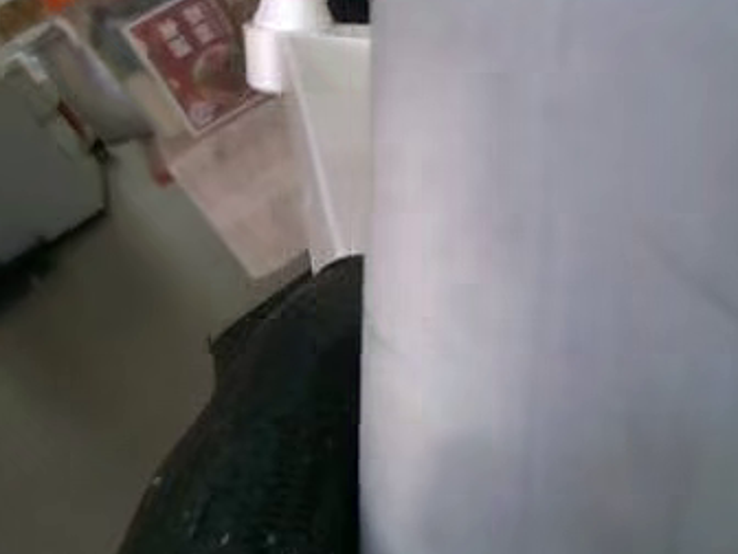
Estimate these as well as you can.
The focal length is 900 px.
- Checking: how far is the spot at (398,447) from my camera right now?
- The depth at the spot at (398,447) is 6.2 cm.
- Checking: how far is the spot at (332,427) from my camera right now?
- The depth at the spot at (332,427) is 6.8 cm.
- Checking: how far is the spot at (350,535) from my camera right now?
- The depth at the spot at (350,535) is 6.5 cm.
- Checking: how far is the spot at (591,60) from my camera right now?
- The depth at the spot at (591,60) is 5.4 cm.
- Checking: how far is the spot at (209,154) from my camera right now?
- The depth at the spot at (209,154) is 130.3 cm.
